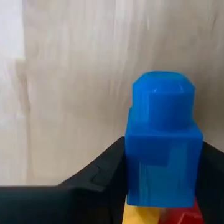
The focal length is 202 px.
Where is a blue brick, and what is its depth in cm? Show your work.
Location: (162, 149)
Endpoints: (124, 139), (202, 139)
Apparent size = 202 − 124 = 78 px
Physical size ≈ 3.1 cm
Depth = focal length × physical size / apparent size = 202 × 3.1 / 78 = 8.0 cm
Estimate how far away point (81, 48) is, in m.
0.11
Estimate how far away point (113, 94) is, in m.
0.11
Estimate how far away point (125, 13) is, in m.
0.10
